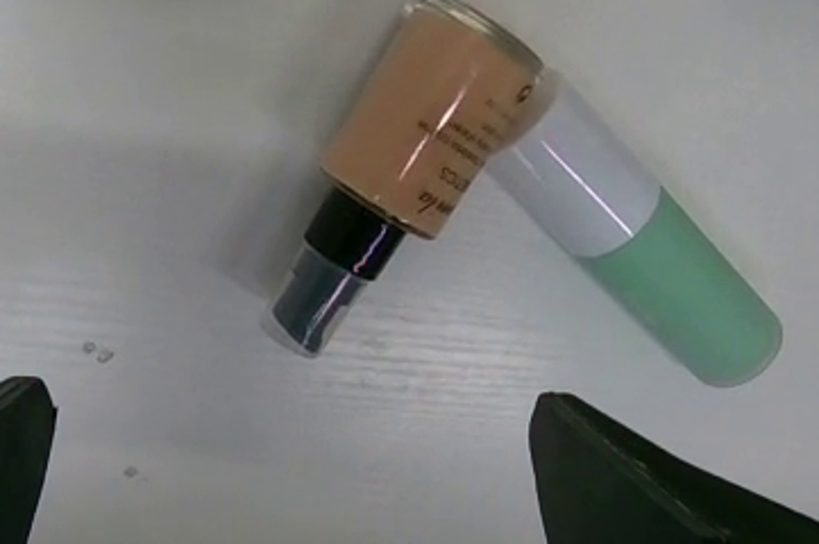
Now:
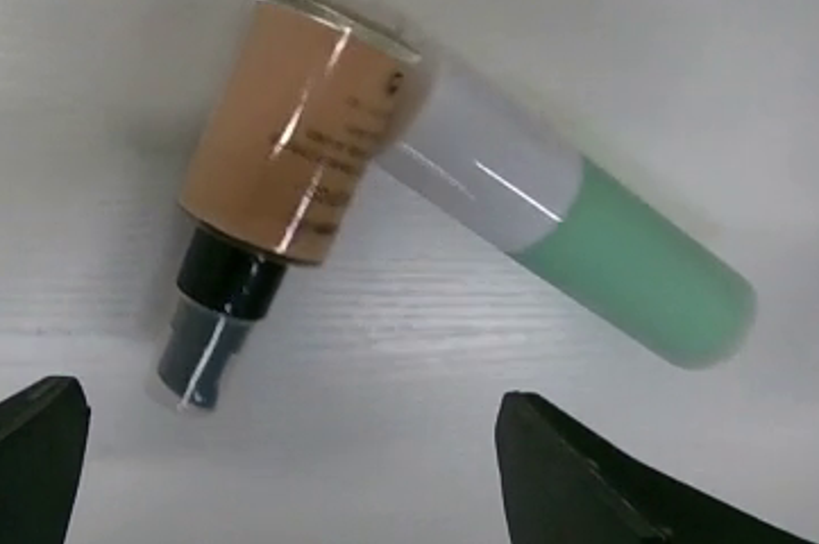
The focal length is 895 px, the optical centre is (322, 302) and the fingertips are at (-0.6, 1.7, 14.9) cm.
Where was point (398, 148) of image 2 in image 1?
[510, 152]
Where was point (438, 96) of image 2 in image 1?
[553, 113]
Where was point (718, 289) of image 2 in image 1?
[752, 319]
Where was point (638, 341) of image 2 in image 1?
[674, 356]
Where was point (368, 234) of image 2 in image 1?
[463, 226]
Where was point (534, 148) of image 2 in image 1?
[623, 169]
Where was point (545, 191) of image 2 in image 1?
[625, 208]
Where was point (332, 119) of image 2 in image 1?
[471, 113]
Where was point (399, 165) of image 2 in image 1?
[506, 168]
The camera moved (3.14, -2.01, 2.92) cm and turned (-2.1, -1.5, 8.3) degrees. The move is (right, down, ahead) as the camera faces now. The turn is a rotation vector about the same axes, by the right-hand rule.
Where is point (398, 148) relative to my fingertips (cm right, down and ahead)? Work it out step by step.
Same point in image 1: (510, 152)
Lens distortion: small
Corrected for the turn = (510, 152) rotated by (2.1, 1.5, -8.3) degrees = (510, 90)
Disparity in x = 510 − 398 = 112 px
Pixels from centre = 510 − 322 = 188 px
Depth = (focal length × move right − pixels from centre × move ahead) ÷ disparity = (895 × 3.14 − 188 × 2.92) ÷ 112 = (2810.3 − 548.96) ÷ 112 = 2261.34 ÷ 112 = 20.2 cm
Right of the camera = (x − centre x) × depth ÷ focal length = (398 − 322) × 20.2 ÷ 895 = 1.7 cm
Down from the camera = (y − centre y) × depth ÷ focal length = (148 − 302) × 20.2 ÷ 895 = -3.5 cm
From the fingertips = (right, down, depth) − fingertips = (1.7, -3.5, 20.2) − (-0.6, 1.7, 14.9) = (2.3, -5.2, 5.3) cm
Between the fingers? no
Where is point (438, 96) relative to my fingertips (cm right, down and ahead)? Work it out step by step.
Same point in image 1: (553, 113)
Lens distortion: small
Corrected for the turn = (553, 113) rotated by (2.1, 1.5, -8.3) degrees = (548, 43)
Disparity in x = 548 − 438 = 110 px
Pixels from centre = 548 − 322 = 226 px
Depth = (focal length × move right − pixels from centre × move ahead) ÷ disparity = (895 × 3.14 − 226 × 2.92) ÷ 110 = (2810.3 − 659.92) ÷ 110 = 2150.38 ÷ 110 = 19.5 cm
Right of the camera = (x − centre x) × depth ÷ focal length = (438 − 322) × 19.5 ÷ 895 = 2.5 cm
Down from the camera = (y − centre y) × depth ÷ focal length = (96 − 302) × 19.5 ÷ 895 = -4.5 cm
From the fingertips = (right, down, depth) − fingertips = (2.5, -4.5, 19.5) − (-0.6, 1.7, 14.9) = (3.1, -6.2, 4.6) cm
Between the fingers? no
